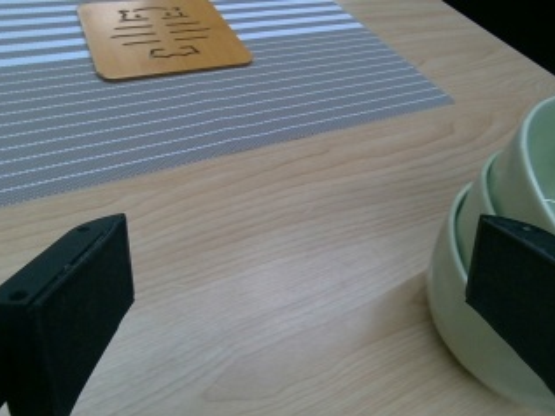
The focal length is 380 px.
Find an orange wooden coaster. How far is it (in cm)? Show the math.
Position in the image: (151, 37)
Endpoints: (88, 43), (227, 27)
Span in the image = sqrt((227 - 88)^2 + (43 - 27)^2) = 140 px
Real span ≈ 13.5 cm
Distance from the camera = focal length * real span / span in the image = 380 * 13.5 / 140 = 36.6 cm
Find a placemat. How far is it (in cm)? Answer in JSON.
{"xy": [20, 130], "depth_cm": 26.5}
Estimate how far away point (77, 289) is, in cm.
7.0
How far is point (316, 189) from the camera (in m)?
0.269
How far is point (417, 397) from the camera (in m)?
0.190
